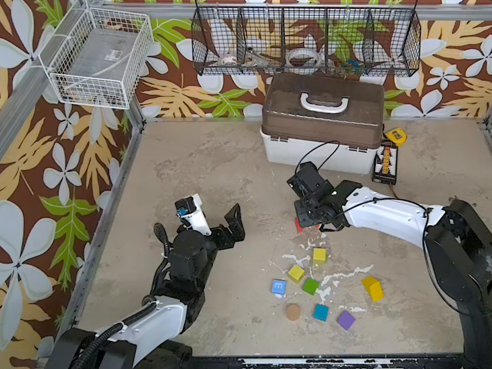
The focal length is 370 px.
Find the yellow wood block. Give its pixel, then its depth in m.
(374, 288), 0.866 m
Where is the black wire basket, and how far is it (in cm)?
(241, 34), 98.4 cm
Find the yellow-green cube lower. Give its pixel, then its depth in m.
(296, 274), 0.873 m
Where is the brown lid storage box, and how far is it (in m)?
(336, 123), 0.927 m
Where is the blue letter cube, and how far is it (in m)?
(278, 287), 0.868 m
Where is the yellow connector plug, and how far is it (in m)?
(396, 135), 1.159 m
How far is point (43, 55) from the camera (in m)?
0.78
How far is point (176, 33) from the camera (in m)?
1.02
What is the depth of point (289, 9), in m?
0.93
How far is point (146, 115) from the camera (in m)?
1.26
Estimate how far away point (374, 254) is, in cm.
93.9
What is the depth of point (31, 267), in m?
0.76
